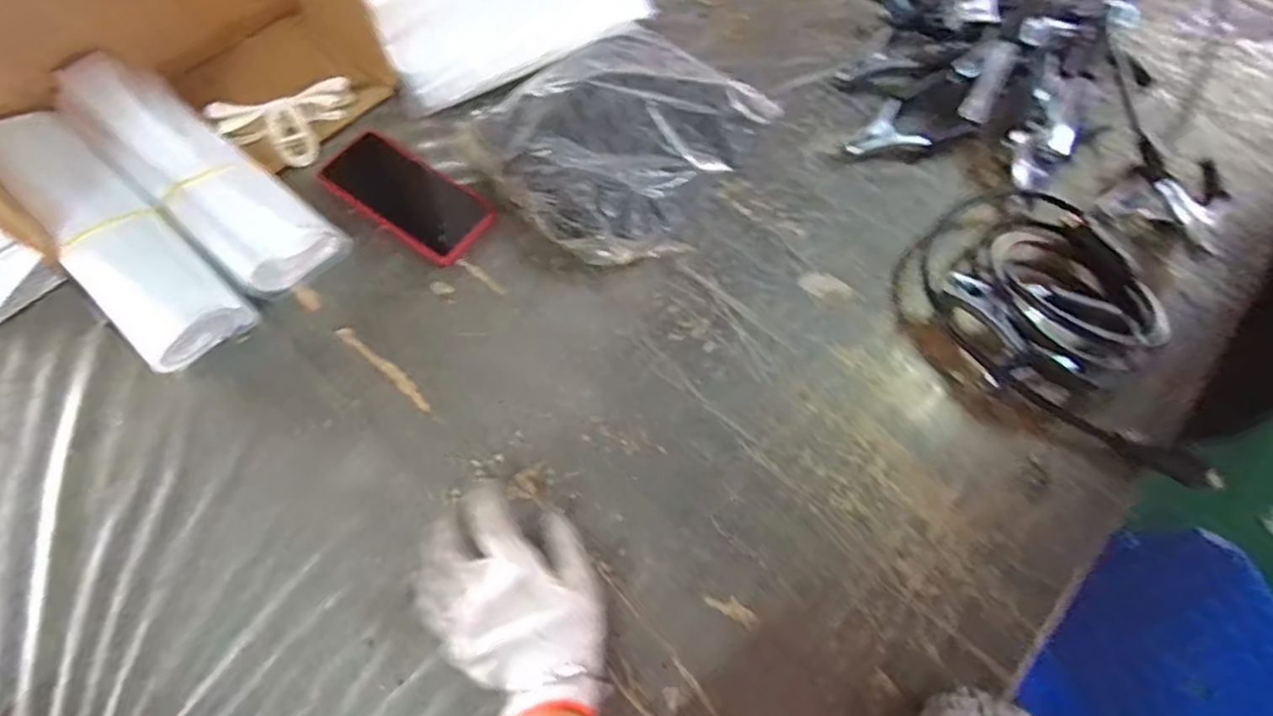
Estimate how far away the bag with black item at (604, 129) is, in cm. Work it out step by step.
Edge pixels: (486, 108), (687, 250)
Real size ≈ 24.3 cm
Apparent size = √((687 − 486)² + (250 − 108)²) = 246 px
Focal length ≈ 640 px
Depth = focal length × real size ÷ apparent size = 640 × 24.3 ÷ 246 = 63.2 cm
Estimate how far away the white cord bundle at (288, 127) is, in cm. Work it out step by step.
Edge pixels: (210, 124), (355, 95)
Real size ≈ 14.6 cm
Apparent size = √((355 − 210)² + (124 − 95)²) = 148 px
Depth = focal length × real size ÷ apparent size = 640 × 14.6 ÷ 148 = 63.1 cm
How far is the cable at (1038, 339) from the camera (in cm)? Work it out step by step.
Edge pixels: (902, 254), (1222, 487)
Real size ≈ 35.1 cm
Apparent size = √((1222 − 902)² + (487 − 254)²) = 396 px
Depth = focal length × real size ÷ apparent size = 640 × 35.1 ÷ 396 = 56.7 cm
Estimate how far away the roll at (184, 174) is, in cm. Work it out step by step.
Edge pixels: (63, 68), (310, 274)
Real size ≈ 28.8 cm
Apparent size = √((310 − 63)² + (274 − 68)²) = 322 px
Depth = focal length × real size ÷ apparent size = 640 × 28.8 ÷ 322 = 57.2 cm
